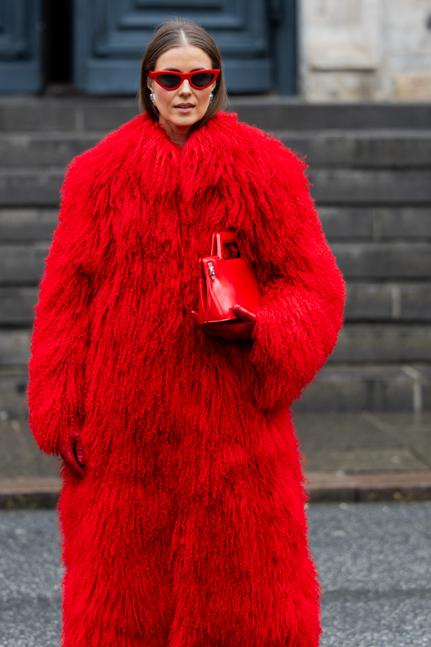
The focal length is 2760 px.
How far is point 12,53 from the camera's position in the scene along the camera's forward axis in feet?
74.2

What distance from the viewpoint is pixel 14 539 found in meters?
12.4

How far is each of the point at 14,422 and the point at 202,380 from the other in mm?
10699

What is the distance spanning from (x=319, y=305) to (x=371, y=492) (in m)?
7.42

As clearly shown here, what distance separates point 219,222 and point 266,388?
39cm

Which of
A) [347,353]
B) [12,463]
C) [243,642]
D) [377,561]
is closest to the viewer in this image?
[243,642]

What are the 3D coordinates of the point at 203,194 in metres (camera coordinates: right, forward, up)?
(-0.03, 6.30, 0.29)

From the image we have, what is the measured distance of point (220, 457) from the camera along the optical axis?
6.26 m

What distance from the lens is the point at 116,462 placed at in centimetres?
631

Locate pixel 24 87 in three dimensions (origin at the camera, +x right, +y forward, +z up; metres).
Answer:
(-1.57, 22.71, 1.94)

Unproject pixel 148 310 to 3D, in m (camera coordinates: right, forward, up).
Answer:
(-0.15, 6.27, 0.03)

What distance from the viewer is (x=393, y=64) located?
22097 mm

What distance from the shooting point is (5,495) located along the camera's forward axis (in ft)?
44.2

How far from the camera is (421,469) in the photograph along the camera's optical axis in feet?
47.2

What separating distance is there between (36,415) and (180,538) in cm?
45

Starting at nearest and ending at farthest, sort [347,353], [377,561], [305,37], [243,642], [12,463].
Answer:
[243,642]
[377,561]
[12,463]
[347,353]
[305,37]

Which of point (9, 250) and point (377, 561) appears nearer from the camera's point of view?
point (377, 561)

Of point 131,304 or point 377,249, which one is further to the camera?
point 377,249

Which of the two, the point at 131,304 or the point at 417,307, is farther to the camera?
the point at 417,307

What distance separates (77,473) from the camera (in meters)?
6.46

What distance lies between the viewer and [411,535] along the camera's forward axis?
12532 millimetres

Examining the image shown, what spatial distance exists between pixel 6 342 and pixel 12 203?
1480 millimetres

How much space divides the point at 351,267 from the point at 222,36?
410 centimetres
